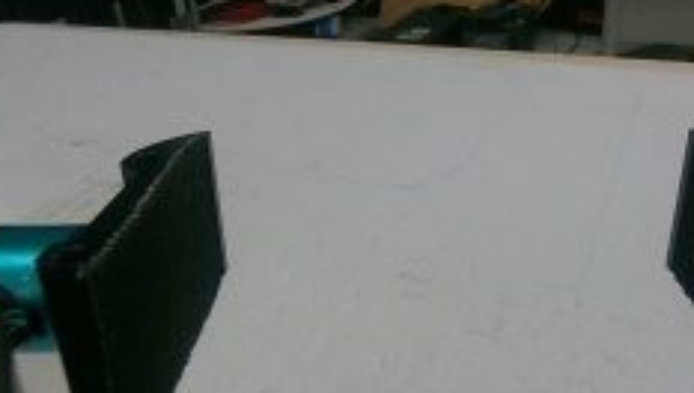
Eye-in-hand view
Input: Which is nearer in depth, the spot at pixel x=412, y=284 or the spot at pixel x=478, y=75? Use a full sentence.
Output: In the comparison between the spot at pixel x=412, y=284 and the spot at pixel x=478, y=75, the closer to the camera is the spot at pixel x=412, y=284.
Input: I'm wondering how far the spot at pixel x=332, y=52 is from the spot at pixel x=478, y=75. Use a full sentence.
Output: The vector from the spot at pixel x=478, y=75 to the spot at pixel x=332, y=52 has a length of 133 mm.
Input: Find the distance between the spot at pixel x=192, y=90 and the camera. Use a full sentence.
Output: The depth of the spot at pixel x=192, y=90 is 464 mm.
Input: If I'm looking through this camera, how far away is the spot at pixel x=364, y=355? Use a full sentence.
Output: Looking through the camera, the spot at pixel x=364, y=355 is about 210 mm away.
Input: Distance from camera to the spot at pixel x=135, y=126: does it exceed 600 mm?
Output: nope
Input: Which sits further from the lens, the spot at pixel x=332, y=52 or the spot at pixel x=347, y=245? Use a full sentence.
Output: Of the spot at pixel x=347, y=245 and the spot at pixel x=332, y=52, the more remote from the camera is the spot at pixel x=332, y=52.
